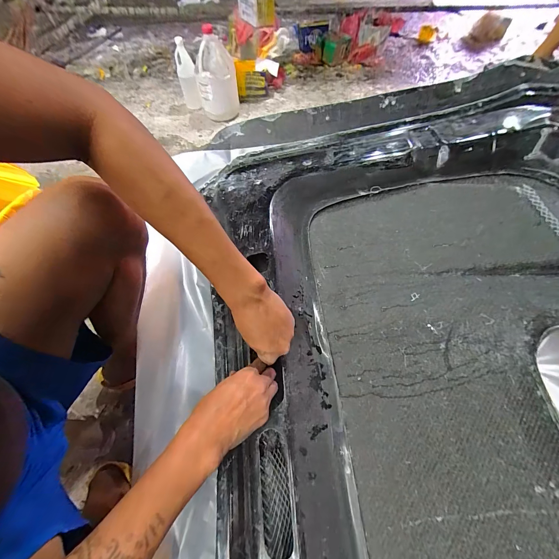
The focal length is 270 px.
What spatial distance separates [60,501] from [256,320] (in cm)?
40.1

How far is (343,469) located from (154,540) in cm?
24.5

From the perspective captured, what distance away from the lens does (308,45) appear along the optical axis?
155.9cm

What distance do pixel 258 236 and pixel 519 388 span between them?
504mm

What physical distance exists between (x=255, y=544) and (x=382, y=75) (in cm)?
204.5

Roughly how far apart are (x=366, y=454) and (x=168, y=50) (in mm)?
2047

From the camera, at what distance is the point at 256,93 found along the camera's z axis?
134.0 centimetres

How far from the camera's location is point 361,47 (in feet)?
5.19

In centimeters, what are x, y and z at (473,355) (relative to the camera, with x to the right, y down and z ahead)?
(32.7, 12.9, 45.4)

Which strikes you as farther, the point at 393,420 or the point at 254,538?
the point at 393,420

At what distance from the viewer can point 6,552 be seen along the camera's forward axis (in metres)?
0.30

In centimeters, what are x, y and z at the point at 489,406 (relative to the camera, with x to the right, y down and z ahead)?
(32.9, 19.9, 42.3)

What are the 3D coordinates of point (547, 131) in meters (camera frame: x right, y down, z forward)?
(0.496, -0.275, 0.500)

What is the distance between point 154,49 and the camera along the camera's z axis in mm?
1464

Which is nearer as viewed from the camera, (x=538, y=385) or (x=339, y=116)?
(x=538, y=385)

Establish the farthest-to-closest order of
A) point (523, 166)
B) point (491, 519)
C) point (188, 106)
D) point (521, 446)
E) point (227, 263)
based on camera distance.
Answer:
1. point (188, 106)
2. point (523, 166)
3. point (521, 446)
4. point (491, 519)
5. point (227, 263)

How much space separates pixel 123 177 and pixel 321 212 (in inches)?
15.60

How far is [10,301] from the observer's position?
12.90 inches

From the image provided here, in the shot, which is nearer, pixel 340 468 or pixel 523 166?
pixel 340 468

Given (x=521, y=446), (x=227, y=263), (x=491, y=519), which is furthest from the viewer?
(x=521, y=446)

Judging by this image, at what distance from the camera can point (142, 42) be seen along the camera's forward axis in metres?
1.52

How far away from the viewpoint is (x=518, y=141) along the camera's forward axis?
0.52m

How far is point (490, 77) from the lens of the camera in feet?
1.84
